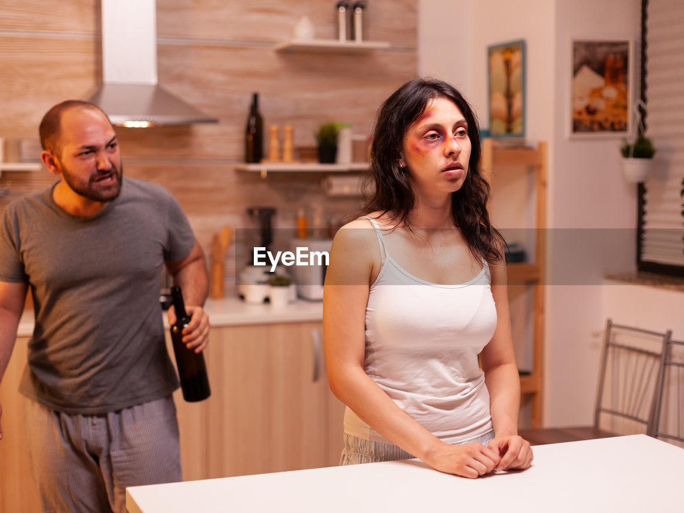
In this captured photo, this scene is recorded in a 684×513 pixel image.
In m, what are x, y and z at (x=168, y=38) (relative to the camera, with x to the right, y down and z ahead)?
(-0.74, -0.93, 3.31)

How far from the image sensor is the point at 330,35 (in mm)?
3524

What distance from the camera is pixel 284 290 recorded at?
124 inches

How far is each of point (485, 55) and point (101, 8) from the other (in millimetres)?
1716

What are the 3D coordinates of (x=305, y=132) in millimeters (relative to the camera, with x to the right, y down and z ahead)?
(-168, -571, 3541)

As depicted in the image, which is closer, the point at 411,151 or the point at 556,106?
the point at 411,151

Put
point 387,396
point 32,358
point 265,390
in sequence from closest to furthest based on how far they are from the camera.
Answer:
point 387,396 < point 32,358 < point 265,390

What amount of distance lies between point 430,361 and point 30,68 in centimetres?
251

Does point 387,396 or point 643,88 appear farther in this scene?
point 643,88

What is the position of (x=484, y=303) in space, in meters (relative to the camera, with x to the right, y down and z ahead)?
(0.26, 0.09, 1.41)

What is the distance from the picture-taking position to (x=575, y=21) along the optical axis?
3204 mm

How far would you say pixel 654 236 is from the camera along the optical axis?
3323 millimetres

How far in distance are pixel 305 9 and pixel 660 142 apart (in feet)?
5.43

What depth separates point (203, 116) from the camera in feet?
9.73

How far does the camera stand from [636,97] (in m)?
3.31

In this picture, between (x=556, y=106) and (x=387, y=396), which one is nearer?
(x=387, y=396)

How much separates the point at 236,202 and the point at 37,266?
168 centimetres

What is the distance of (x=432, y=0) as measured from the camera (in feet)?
12.0

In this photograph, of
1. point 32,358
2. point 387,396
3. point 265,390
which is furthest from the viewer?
point 265,390

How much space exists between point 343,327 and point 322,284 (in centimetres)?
196

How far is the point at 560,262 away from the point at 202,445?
166 cm

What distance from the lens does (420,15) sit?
3.65 m

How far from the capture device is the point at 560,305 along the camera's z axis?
3281 millimetres
